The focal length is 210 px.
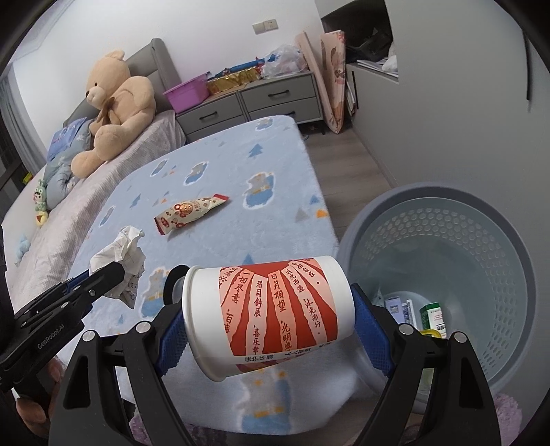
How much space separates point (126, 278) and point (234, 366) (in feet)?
0.429

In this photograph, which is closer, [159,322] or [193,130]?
[159,322]

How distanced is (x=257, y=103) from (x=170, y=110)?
634 millimetres

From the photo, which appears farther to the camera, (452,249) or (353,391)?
(452,249)

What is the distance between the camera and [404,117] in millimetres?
555

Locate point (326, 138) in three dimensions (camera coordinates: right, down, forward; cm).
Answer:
(34.0, -60.8, 128.3)

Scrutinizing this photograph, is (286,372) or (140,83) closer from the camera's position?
(286,372)

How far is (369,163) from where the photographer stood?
101.8 centimetres

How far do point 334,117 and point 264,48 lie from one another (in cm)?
73.7

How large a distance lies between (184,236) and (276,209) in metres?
0.155

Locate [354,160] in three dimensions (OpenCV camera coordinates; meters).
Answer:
(0.437, -0.389, 1.073)

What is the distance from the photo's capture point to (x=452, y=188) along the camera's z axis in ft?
0.655

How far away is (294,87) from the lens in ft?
3.483

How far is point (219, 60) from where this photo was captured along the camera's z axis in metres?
1.159

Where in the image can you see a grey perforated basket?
[481,219]

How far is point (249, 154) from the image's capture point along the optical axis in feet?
1.421

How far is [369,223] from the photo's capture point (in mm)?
220

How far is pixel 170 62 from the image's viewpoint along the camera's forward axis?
42.81 inches
